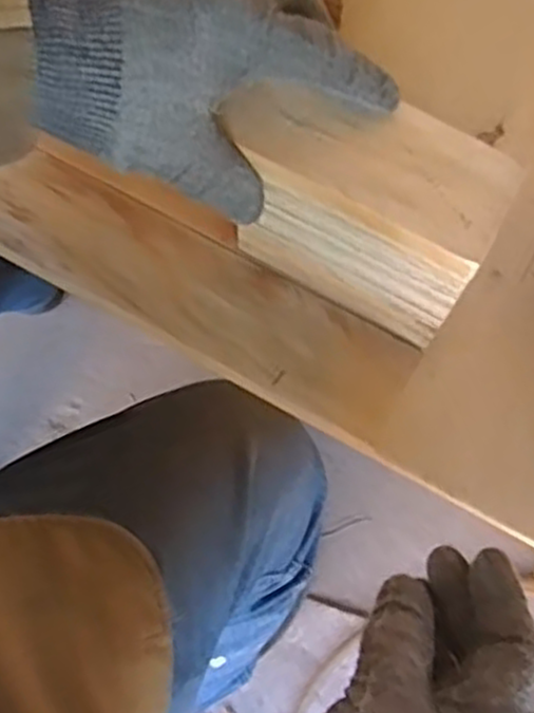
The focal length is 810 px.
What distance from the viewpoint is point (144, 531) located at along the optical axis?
50.7cm

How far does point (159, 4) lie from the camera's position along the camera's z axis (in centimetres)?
29.6

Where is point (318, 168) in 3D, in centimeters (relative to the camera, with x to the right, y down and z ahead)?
(2.2, -8.1, 34.9)

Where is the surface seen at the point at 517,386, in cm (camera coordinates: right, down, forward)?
(14.2, 1.7, 45.2)

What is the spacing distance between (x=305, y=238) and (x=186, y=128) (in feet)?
0.32

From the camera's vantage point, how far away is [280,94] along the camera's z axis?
35.7 centimetres

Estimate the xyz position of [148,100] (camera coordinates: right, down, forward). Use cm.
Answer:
(-4.4, -9.6, 30.5)

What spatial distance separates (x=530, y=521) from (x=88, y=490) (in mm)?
269

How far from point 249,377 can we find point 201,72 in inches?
6.83

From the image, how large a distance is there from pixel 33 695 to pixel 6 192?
0.27 metres

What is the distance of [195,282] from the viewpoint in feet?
1.45

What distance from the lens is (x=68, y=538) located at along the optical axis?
475 millimetres

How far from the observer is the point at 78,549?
1.554ft

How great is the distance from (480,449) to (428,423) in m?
0.03

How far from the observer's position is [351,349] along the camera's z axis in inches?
17.17

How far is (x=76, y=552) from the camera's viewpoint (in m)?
0.47

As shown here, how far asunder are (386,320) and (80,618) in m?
0.24

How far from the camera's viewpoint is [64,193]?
0.46m
